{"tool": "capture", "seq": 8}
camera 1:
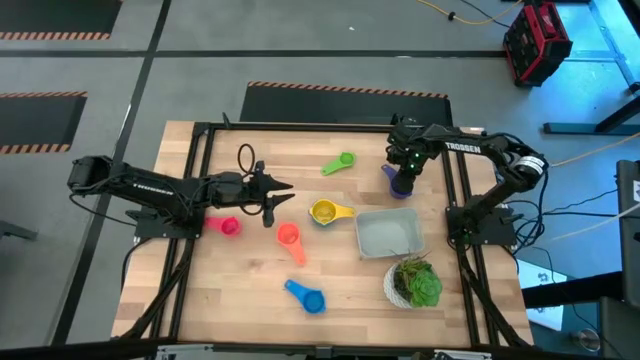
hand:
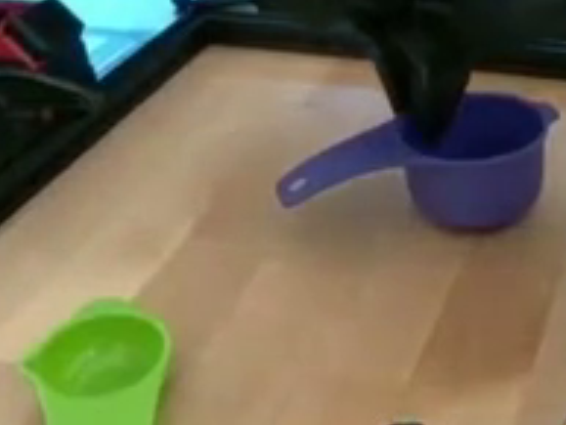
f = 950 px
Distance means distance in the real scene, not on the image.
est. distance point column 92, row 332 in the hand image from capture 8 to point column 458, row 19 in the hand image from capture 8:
20.3 cm
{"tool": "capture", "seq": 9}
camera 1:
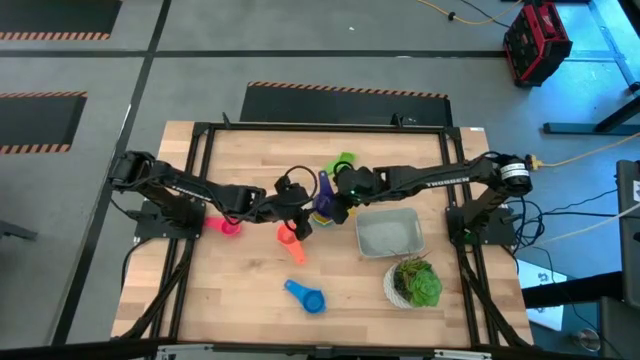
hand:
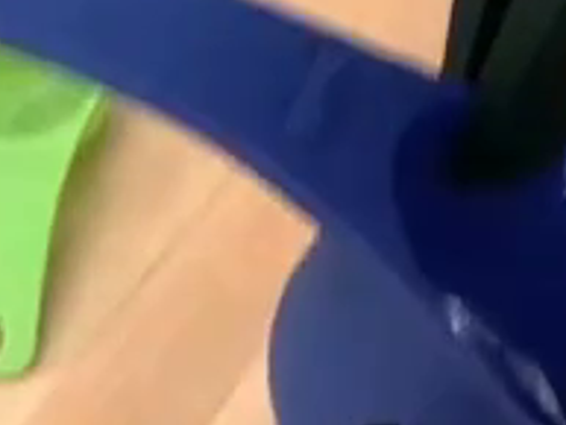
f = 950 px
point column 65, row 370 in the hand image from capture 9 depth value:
29.0 cm
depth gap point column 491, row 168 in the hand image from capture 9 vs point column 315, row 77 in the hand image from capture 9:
2.3 cm
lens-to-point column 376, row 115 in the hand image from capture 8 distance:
60.6 cm
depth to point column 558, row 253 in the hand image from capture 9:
15.2 cm
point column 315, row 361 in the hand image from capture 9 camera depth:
14.0 cm
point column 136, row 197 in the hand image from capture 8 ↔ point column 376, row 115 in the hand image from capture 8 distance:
16.3 cm
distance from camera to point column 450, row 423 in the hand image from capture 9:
12.4 cm
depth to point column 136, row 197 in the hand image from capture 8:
54.0 cm
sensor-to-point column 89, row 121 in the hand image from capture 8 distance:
59.7 cm
